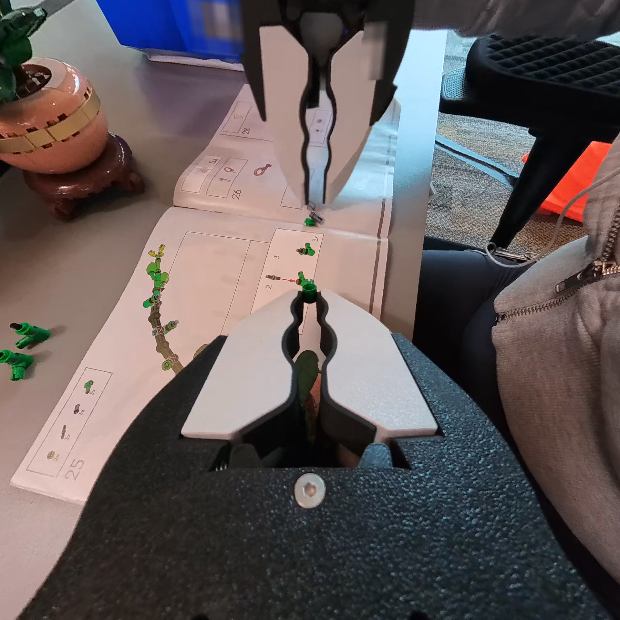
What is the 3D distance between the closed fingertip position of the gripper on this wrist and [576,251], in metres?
0.202

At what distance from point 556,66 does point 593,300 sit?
28.5 cm

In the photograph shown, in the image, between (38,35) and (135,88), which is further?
(38,35)

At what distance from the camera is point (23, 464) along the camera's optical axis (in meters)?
0.137

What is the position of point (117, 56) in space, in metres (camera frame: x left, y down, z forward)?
(0.242, -0.318, 0.327)

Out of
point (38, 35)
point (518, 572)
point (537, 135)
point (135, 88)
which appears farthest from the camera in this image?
point (38, 35)

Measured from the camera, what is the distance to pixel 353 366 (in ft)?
0.268

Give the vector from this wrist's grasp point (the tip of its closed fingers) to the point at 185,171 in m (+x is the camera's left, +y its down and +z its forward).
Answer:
(0.109, -0.111, 0.082)

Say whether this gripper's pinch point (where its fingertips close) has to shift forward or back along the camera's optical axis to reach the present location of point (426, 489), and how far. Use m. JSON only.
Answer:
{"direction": "back", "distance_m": 0.095}

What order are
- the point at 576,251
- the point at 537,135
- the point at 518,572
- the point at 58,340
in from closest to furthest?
the point at 518,572, the point at 58,340, the point at 576,251, the point at 537,135

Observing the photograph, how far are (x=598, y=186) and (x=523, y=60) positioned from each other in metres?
0.228

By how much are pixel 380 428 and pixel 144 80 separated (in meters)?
0.431

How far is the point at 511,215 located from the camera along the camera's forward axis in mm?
417

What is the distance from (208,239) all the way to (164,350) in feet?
0.291

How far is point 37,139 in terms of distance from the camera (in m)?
0.159

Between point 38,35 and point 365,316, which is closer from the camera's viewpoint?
point 365,316

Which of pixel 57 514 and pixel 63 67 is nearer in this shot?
pixel 57 514

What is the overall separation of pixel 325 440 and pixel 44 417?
0.158 metres

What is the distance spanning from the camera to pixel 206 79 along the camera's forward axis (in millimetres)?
300

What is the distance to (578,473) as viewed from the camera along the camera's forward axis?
0.148 metres

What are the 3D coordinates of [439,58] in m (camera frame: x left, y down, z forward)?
(-0.154, -0.298, 0.309)

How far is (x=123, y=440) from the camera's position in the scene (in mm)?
63

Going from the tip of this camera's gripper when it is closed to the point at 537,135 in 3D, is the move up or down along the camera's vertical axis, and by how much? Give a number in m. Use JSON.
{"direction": "up", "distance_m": 0.205}

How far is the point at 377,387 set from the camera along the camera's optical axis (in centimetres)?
7.5

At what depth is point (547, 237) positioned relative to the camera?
105.0 centimetres

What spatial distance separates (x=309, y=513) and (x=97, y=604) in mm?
33

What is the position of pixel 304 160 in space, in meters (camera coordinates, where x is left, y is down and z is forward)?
(0.004, -0.102, 0.178)
